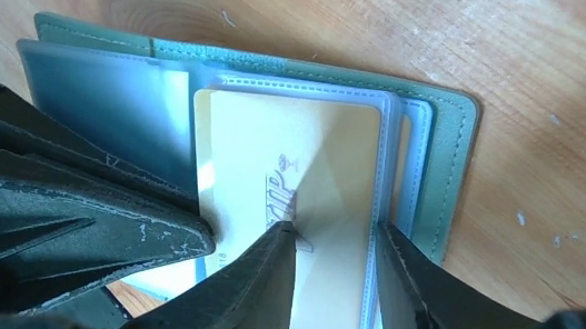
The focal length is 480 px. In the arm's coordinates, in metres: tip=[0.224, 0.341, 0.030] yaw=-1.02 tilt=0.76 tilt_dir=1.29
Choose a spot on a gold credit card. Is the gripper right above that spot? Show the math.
Gold credit card: at (287, 148)
Spot straight below the gripper: (322, 232)
Gap right in the picture ≈ -0.009 m
Gap up in the picture ≈ 0.027 m
Picture right, in the arm's axes = (cos(yaw), sin(yaw)) = (cos(-1.02), sin(-1.02)) = (0.523, -0.852)
Picture up, in the arm's axes = (-sin(yaw), cos(yaw)) = (0.852, 0.523)
Move = gap right × picture right + gap up × picture up = -0.009 × (0.523, -0.852) + 0.027 × (0.852, 0.523) = (0.018, 0.022) m
Target = tip + move = (0.224, 0.341) + (0.018, 0.022) = (0.242, 0.363) m
Distance to move = √(0.018² + 0.022²) = 0.028 m
Lined up (within 0.02 m)? 0.028 ≥ 0.02, so no
